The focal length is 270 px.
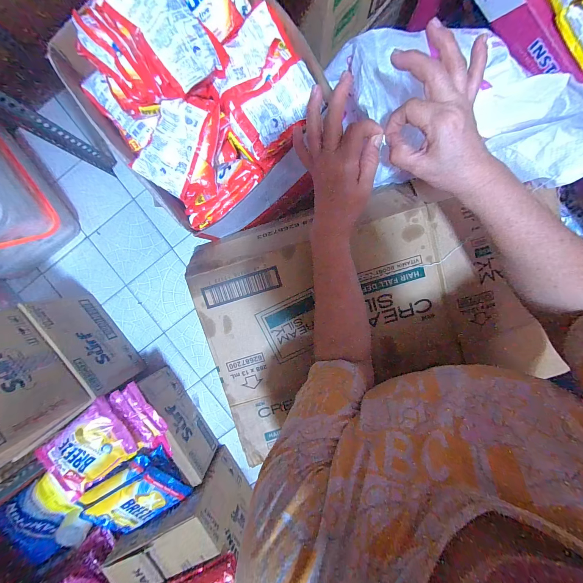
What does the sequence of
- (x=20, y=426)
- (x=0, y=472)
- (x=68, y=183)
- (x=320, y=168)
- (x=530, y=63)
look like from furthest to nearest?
(x=68, y=183)
(x=0, y=472)
(x=20, y=426)
(x=530, y=63)
(x=320, y=168)

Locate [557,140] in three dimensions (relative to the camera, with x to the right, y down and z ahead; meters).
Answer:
(0.347, -0.197, 0.347)

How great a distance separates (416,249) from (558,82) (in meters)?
0.256

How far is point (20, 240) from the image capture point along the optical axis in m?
0.740

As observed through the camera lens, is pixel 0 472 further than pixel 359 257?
Yes

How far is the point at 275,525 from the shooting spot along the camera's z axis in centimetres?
19.4

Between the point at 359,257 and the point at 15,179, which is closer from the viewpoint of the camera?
the point at 359,257

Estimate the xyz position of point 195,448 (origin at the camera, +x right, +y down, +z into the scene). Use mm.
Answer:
(-289, 474, 803)

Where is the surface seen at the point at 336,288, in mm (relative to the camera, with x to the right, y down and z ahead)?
(62, -4, 368)

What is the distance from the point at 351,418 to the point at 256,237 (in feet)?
1.041

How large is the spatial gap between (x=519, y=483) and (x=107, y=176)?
1076 millimetres

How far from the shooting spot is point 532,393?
24.2cm

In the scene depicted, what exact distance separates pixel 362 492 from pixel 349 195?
28.2cm

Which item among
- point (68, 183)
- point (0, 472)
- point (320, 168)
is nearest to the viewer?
point (320, 168)

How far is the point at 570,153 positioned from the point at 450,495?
0.427 metres

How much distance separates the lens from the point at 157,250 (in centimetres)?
88.7

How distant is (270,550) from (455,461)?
0.158 meters

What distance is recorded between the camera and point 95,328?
0.807m

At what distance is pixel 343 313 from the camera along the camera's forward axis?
36.9cm

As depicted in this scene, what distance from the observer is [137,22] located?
31.5 centimetres

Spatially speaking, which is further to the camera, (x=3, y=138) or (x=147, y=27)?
(x=3, y=138)

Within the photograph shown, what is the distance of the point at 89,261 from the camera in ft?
2.917

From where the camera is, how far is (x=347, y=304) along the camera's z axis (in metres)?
0.369
